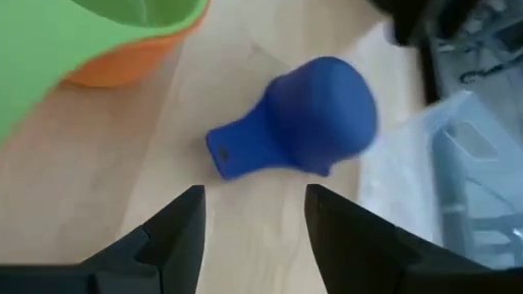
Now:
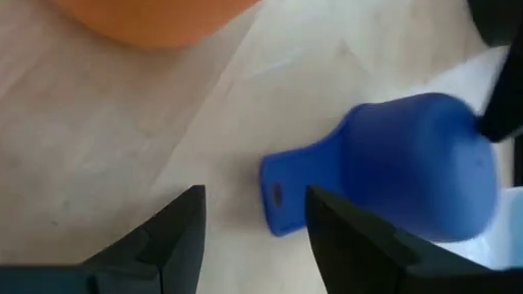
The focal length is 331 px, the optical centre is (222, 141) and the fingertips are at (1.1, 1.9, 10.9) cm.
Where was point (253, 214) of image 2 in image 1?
[209, 173]
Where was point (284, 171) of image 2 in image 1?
[225, 140]
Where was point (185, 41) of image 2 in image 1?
[139, 76]
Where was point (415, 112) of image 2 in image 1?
[308, 74]
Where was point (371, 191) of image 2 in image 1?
[292, 141]
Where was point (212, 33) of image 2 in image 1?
[154, 67]
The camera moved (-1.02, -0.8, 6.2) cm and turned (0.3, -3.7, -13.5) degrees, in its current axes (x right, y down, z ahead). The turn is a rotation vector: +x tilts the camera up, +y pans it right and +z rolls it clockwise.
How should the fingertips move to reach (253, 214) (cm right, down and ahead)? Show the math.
Same point in image 1: (209, 173)
Lens distortion: small
With the camera's turn undone = (209, 173) rotated by (-0.3, 3.7, 13.5) degrees = (223, 173)
Shift in y = 173 - 214 = -41 px
Pixels from centre = 173 - 141 = 32 px
Depth = (focal length × move down - pixels from centre × move ahead) / shift = (331 × (-0.8) - 32 × 6.2) / (-41) = (-264.8 - 198.4) / (-41) = -463.2 / (-41) = 11.3 cm
Right of the camera = (x - centre x) × depth / focal length = (253 - 222) × 11.3 / 331 = 1.1 cm
Down from the camera = (y - centre y) × depth / focal length = (214 - 141) × 11.3 / 331 = 2.5 cm
Offset = (right, down, depth) - fingertips = (1.1, 2.5, 11.3) - (1.1, 1.9, 10.9) = (0.0, 0.6, 0.4) cm
Is that point where the fingertips would close? yes
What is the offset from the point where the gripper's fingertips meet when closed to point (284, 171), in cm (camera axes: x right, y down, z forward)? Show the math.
Same point in image 1: (225, 140)
Lens distortion: small
With the camera's turn undone = (225, 140) rotated by (-0.3, 3.7, 13.5) degrees = (246, 145)
Shift in x = 246 - 284 = -38 px
Pixels from centre = 246 - 222 = 24 px
Depth = (focal length × move right - pixels from centre × move ahead) / shift = (331 × (-1.02) - 24 × 6.2) / (-38) = (-337.62 - 148.8) / (-38) = -486.42 / (-38) = 12.8 cm
Right of the camera = (x - centre x) × depth / focal length = (284 - 222) × 12.8 / 331 = 2.4 cm
Down from the camera = (y - centre y) × depth / focal length = (171 - 141) × 12.8 / 331 = 1.2 cm
Offset = (right, down, depth) - fingertips = (2.4, 1.2, 12.8) - (1.1, 1.9, 10.9) = (1.3, -0.7, 1.9) cm
Is that point where the fingertips would close? no
